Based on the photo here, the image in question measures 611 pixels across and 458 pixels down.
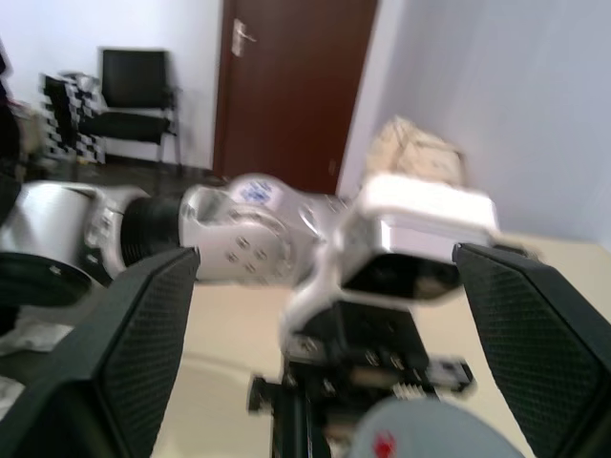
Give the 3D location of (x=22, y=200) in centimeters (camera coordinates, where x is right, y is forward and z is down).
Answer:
(-16.4, 22.1, -1.4)

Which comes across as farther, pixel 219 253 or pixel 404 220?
pixel 219 253

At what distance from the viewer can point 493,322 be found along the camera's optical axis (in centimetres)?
8.6

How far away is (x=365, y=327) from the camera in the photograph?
0.141 m

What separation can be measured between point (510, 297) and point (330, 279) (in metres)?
0.081

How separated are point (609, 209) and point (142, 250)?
93.6cm

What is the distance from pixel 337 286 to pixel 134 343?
95mm

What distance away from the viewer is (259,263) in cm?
22.3

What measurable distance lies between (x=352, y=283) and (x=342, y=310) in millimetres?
12

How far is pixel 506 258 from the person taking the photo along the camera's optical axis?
8.3 centimetres

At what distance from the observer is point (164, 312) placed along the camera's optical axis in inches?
3.10

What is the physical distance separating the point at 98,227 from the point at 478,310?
0.214 meters

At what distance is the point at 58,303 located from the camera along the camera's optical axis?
0.773ft

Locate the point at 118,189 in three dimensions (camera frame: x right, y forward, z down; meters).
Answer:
(-0.118, 0.246, -0.023)

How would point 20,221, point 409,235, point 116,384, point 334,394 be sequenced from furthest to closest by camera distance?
point 20,221
point 334,394
point 409,235
point 116,384

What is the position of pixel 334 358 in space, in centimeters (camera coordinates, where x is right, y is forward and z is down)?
(1.3, 13.7, 4.9)

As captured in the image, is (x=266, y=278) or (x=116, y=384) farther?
(x=266, y=278)

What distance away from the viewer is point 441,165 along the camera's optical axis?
120.2 centimetres

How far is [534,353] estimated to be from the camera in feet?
0.232

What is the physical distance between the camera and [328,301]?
0.500ft

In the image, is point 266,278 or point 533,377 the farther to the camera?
point 266,278

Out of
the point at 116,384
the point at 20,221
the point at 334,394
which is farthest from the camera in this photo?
the point at 20,221
